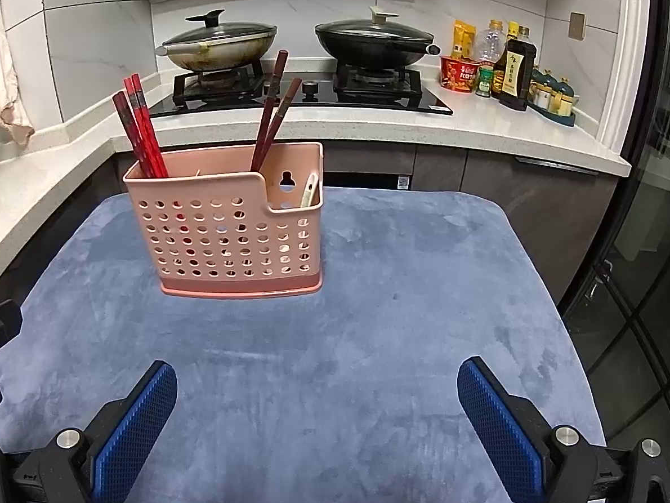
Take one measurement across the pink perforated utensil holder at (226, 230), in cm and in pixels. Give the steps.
Physical size ~ 15.9 cm
Opposite edges: (221, 146), (230, 297)
Apparent size = sqrt((230 - 221)**2 + (297 - 146)**2) = 151 px
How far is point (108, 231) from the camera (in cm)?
46.2
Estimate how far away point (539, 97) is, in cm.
87.4
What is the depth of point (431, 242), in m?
0.439
